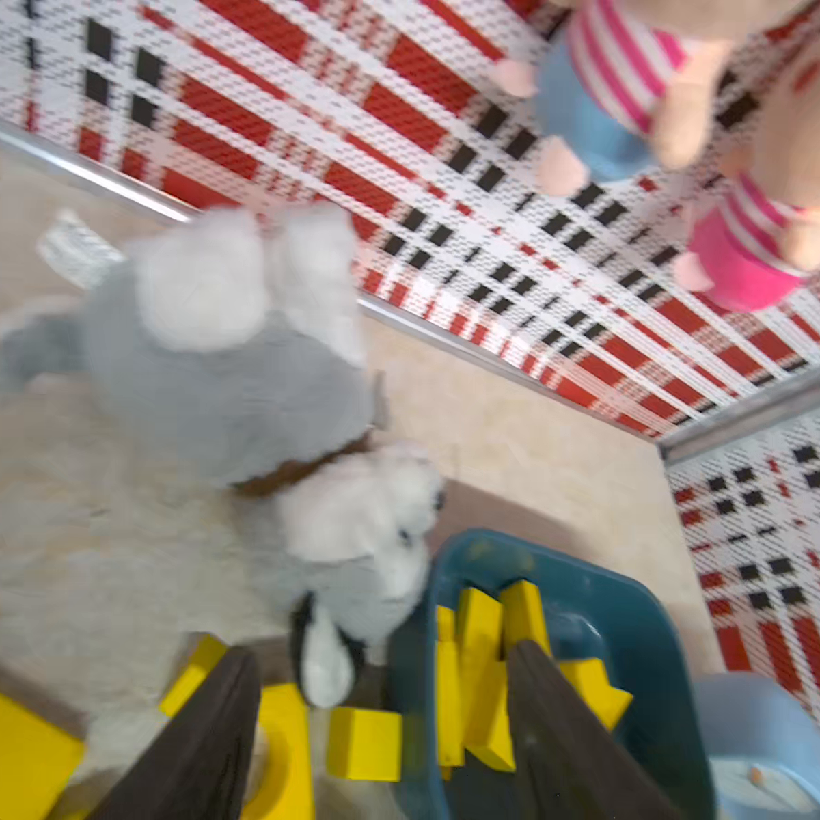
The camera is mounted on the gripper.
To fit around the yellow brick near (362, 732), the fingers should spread 4.0 cm.
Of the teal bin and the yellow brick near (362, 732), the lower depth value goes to the yellow brick.
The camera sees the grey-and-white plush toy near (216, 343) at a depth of 21.8 cm.
